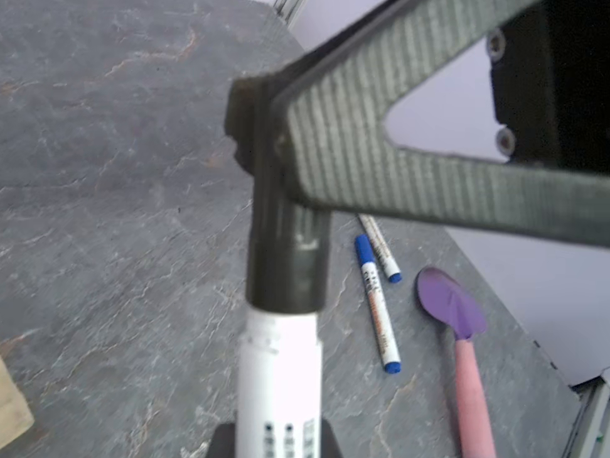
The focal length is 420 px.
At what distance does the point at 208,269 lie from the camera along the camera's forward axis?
0.337m

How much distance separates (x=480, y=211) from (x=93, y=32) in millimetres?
475

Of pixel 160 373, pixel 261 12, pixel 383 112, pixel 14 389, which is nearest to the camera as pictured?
pixel 383 112

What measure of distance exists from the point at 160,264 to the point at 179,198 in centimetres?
6.8

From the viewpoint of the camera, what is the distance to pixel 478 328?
0.448 metres

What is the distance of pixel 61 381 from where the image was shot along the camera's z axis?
0.774ft

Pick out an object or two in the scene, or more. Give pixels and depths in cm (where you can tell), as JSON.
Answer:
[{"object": "trowel", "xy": [460, 358], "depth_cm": 41.8}, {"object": "held pen", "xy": [278, 424], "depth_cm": 6.2}, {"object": "black cap", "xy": [287, 261]}]

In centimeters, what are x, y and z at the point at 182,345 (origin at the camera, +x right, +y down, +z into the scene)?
(-8.6, 7.5, 29.0)

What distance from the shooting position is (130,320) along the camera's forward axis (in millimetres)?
278

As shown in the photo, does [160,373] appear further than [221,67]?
No

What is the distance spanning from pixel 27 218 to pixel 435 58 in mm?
300

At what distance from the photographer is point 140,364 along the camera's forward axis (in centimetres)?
26.7

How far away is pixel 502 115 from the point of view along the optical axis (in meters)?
0.102

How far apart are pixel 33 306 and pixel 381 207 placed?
0.857ft

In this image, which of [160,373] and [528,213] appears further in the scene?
[160,373]

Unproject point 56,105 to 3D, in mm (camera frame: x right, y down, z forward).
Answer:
(-214, -99, 339)

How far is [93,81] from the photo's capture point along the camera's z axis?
14.92 inches

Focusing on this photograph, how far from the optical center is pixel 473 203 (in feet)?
0.206
